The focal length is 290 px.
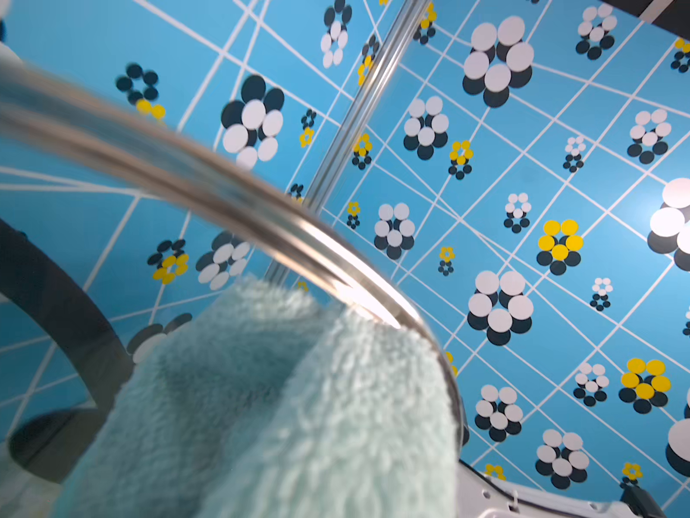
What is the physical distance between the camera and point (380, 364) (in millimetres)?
61

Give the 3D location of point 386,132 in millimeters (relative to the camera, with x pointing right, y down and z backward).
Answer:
(94, -259, -615)

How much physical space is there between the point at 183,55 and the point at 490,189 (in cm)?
51.8

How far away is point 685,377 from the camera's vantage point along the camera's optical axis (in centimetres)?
44.9

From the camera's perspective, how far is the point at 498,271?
55.8 centimetres

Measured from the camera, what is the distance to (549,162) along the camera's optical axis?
0.494m

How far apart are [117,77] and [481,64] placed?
0.566 m

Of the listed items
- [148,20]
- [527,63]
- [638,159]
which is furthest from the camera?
[527,63]

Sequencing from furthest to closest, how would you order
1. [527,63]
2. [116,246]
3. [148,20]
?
1. [527,63]
2. [116,246]
3. [148,20]

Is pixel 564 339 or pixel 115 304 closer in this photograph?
pixel 115 304

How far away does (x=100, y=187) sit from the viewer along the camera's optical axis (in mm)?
334

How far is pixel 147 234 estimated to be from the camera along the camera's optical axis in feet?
1.361

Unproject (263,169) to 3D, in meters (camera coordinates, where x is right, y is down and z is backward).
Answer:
(-0.138, -0.147, -0.513)

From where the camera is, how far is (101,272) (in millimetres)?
397

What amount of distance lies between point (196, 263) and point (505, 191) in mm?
583

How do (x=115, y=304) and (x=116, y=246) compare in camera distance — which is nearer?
(x=116, y=246)

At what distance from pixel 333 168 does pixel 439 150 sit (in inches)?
9.23

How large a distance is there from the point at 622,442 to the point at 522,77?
0.667 m

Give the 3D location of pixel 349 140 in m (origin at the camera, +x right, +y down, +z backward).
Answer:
(0.014, -0.245, -0.629)

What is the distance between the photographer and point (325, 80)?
497mm

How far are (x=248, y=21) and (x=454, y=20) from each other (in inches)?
16.55

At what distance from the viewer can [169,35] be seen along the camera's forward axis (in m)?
0.292
